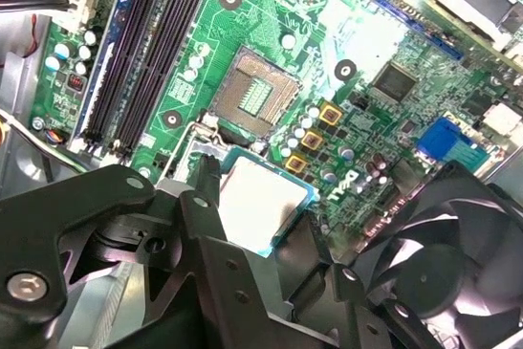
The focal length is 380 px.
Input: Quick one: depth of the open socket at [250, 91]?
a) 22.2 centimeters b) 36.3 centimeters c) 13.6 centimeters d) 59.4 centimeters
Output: a) 22.2 centimeters
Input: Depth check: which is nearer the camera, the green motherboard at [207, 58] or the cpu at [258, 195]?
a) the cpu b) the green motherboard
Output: a) the cpu
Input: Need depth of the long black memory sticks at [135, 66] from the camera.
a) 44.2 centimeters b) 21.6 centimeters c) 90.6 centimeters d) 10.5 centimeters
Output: b) 21.6 centimeters
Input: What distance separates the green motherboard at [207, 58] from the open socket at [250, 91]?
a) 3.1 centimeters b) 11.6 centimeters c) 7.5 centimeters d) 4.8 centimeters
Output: a) 3.1 centimeters
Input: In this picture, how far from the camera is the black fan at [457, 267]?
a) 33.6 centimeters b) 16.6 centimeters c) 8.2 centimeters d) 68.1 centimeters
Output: b) 16.6 centimeters
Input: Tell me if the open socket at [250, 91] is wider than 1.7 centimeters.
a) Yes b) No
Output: a) Yes
